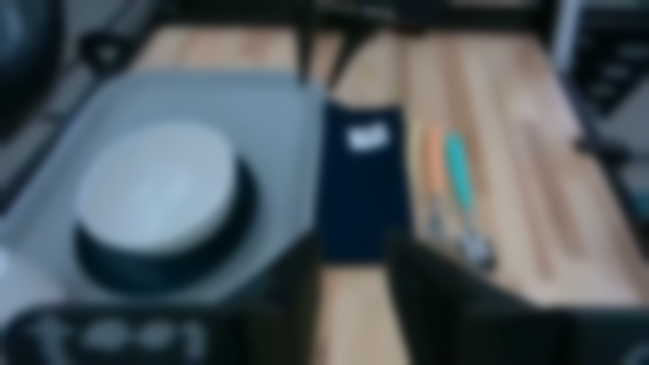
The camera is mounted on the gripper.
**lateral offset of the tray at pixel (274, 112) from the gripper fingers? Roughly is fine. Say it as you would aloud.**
left by nine centimetres

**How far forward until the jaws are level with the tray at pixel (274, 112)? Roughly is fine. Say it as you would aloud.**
forty centimetres

